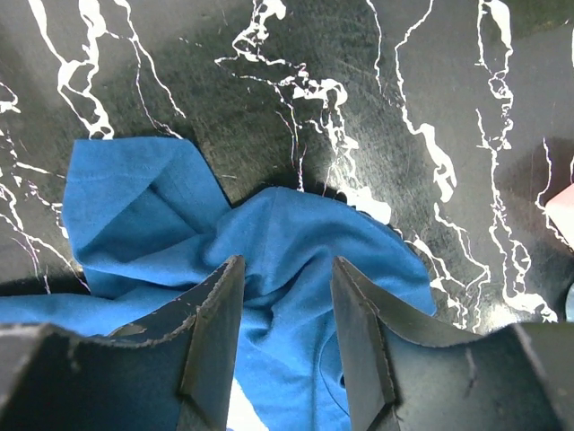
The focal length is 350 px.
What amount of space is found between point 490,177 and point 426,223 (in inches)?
1.92

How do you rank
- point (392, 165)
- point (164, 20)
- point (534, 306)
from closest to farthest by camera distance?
point (164, 20) < point (392, 165) < point (534, 306)

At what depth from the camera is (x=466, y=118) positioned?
0.211 m

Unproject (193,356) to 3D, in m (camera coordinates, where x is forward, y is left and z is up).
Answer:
(0.073, 0.020, -0.028)

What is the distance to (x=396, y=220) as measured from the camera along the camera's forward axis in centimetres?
23.1

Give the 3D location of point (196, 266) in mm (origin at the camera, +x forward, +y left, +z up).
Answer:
(206, 55, -28)

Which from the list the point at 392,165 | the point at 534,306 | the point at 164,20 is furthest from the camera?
the point at 534,306

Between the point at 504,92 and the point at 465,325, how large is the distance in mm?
162

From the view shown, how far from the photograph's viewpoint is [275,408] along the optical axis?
0.275 m

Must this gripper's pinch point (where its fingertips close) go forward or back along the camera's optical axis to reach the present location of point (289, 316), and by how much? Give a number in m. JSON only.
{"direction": "forward", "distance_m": 0.060}

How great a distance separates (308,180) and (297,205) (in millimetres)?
24

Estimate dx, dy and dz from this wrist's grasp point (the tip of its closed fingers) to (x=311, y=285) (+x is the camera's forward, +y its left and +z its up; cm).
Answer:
(5.7, -1.4, -2.0)

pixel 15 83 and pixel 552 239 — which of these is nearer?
pixel 15 83

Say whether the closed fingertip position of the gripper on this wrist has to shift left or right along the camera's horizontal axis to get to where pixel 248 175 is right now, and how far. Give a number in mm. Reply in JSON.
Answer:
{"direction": "left", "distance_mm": 24}

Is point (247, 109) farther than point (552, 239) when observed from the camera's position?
No

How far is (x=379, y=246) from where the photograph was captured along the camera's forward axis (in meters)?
0.217

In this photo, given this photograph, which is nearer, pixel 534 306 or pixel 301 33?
pixel 301 33

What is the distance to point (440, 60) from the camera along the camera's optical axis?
0.658 ft

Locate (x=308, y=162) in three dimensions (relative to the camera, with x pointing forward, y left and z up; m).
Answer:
(0.217, -0.011, 0.035)

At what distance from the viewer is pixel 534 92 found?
8.18 inches

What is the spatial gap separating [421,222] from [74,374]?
0.730 ft

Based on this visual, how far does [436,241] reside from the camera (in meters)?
0.236

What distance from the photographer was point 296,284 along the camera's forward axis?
210 millimetres

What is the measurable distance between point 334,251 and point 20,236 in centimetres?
20.3

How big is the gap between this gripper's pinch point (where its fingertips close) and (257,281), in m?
0.073

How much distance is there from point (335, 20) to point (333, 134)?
6.2 centimetres

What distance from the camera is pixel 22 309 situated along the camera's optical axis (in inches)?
8.67
